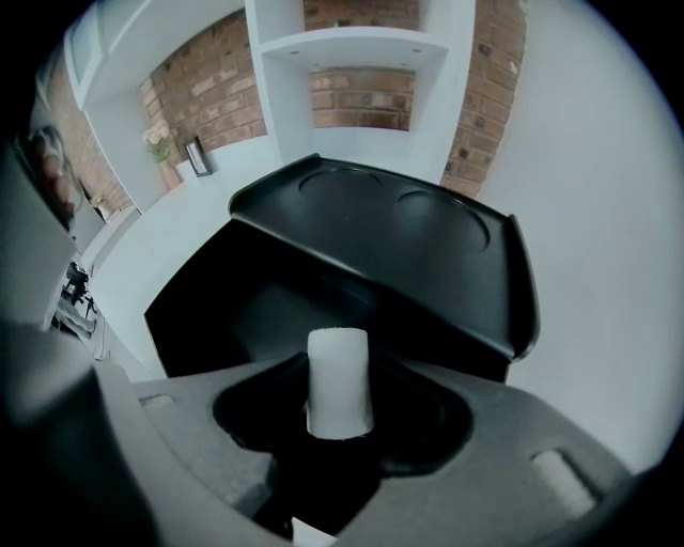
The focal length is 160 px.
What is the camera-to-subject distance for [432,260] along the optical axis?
0.315 ft

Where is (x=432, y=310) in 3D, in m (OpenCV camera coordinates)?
(0.048, 0.020, 0.080)

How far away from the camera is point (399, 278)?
9.0 cm

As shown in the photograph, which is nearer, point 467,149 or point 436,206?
point 436,206

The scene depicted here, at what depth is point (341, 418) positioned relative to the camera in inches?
2.94

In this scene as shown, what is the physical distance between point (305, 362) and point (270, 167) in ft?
2.010

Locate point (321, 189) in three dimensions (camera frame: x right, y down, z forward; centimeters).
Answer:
(-2.1, -7.8, 14.1)

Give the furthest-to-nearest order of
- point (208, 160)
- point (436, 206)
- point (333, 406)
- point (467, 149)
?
1. point (208, 160)
2. point (467, 149)
3. point (436, 206)
4. point (333, 406)

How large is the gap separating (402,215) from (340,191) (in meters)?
0.060

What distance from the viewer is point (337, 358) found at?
0.087 meters

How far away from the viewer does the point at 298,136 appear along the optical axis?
290mm

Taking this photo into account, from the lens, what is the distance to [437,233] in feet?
0.355

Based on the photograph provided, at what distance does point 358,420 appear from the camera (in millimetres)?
75

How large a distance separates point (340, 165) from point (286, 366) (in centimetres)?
20.1

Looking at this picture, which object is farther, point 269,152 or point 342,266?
point 269,152

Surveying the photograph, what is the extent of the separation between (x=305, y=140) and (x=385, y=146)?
22.2 cm

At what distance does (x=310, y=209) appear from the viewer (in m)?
0.124
